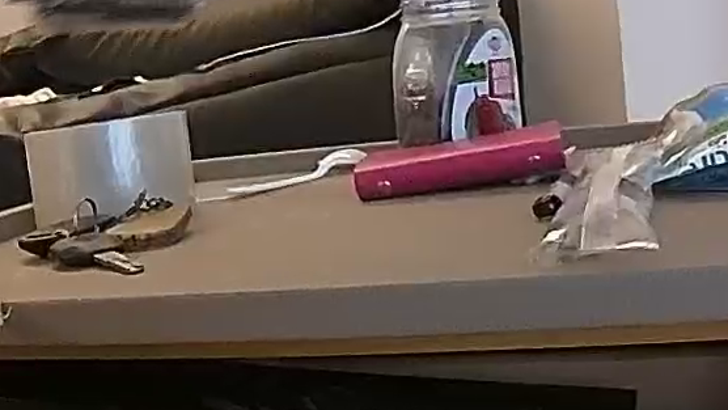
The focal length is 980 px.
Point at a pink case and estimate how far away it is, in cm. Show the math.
Pixel: (530, 152)
Edge pixels: (353, 181), (563, 146)
Apparent size = sqrt((563 - 353)**2 + (181 - 146)**2) = 213 px
True size ~ 10.4 cm
Depth = focal length * true size / apparent size = 980 * 10.4 / 213 = 47.8 cm
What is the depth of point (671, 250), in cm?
29.2
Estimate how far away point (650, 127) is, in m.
0.616
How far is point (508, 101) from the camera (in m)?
0.588
